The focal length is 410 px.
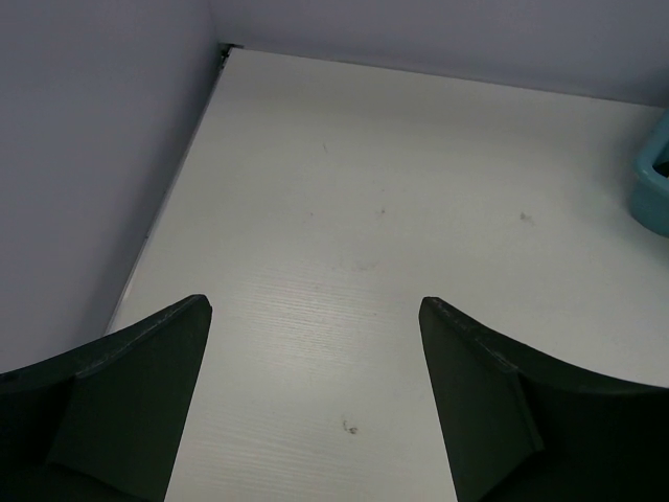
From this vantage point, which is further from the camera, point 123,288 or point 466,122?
point 466,122

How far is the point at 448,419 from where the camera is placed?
0.387 ft

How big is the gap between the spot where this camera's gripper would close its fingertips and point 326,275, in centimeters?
35.4

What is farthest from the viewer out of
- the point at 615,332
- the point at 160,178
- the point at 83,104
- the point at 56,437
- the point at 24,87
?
the point at 160,178

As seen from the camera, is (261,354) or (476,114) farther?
(476,114)

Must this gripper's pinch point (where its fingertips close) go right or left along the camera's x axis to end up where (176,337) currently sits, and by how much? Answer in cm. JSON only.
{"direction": "left", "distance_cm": 3.9}

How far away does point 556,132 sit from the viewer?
616 millimetres

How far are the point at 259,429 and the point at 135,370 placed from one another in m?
0.364

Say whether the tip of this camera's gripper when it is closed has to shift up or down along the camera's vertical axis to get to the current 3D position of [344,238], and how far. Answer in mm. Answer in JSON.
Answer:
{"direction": "up", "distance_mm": 41}

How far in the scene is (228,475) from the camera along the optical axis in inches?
15.89

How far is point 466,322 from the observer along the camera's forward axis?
0.112 m

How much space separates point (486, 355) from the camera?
3.54 inches

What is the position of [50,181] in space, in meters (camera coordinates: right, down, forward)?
(-0.274, -0.075, 0.396)

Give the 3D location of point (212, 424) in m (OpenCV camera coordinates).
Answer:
(-0.123, 0.174, 0.425)

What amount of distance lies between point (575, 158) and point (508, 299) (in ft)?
0.864

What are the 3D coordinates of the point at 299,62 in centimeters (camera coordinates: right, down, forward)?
(-5.2, -32.9, 68.4)

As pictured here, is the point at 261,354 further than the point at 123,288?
No

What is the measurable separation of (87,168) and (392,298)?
0.374 m

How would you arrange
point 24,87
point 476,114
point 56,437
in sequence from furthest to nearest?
1. point 476,114
2. point 24,87
3. point 56,437

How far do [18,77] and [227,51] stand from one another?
0.434 meters

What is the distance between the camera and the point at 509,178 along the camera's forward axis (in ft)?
1.886

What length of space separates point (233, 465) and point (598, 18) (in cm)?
74.8

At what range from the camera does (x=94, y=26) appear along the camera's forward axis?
421mm

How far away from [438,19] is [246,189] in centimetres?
39.1

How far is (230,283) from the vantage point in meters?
0.497

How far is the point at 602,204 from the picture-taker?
0.555 meters

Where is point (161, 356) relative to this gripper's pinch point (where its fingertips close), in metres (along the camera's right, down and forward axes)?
(-0.040, 0.009, -0.041)
